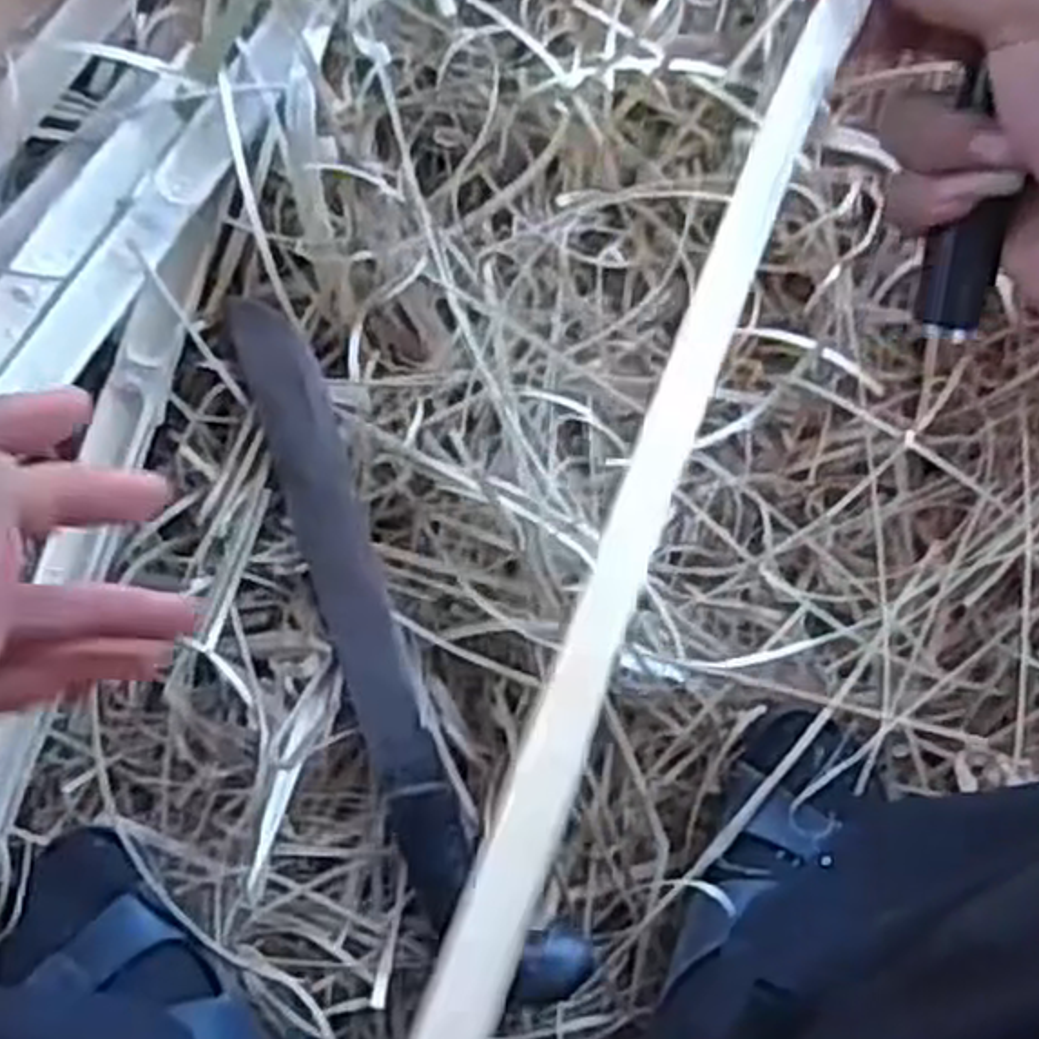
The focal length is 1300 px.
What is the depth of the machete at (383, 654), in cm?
66.4
